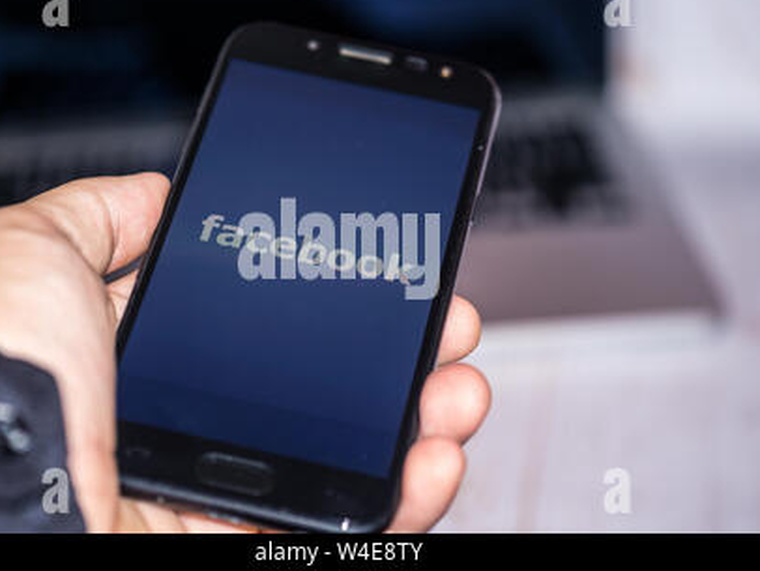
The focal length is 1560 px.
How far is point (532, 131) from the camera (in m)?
0.63
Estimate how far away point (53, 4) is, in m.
0.61
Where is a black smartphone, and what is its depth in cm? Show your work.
Pixel: (302, 281)
Endpoints: (223, 517), (377, 45)
Size in the image = √((377 - 223)² + (517 - 45)²) = 496 px
True size ≈ 13.8 cm
Distance from the camera = focal length · true size / size in the image = 1560 · 13.8 / 496 = 43.4 cm
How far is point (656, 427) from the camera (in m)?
0.51
